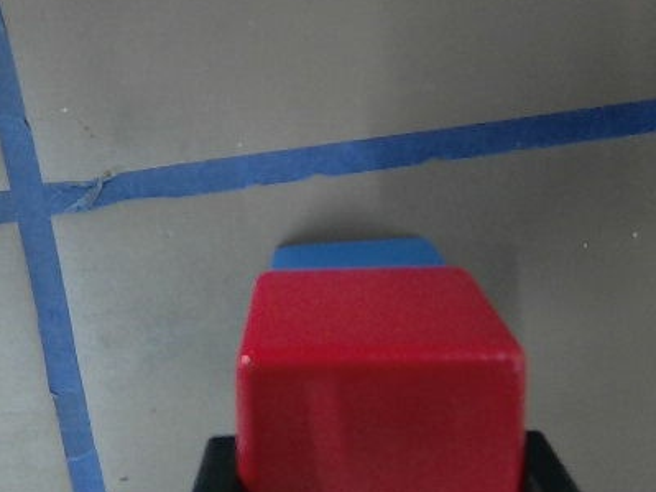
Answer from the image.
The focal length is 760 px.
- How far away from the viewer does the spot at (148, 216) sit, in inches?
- about 9.1 inches
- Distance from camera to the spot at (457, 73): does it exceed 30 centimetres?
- no
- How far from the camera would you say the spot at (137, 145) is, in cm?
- about 22.4 centimetres
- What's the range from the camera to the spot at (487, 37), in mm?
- about 218 millimetres
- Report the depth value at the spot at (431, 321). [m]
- about 0.144 metres
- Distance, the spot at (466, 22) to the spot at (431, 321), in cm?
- about 11.0 centimetres
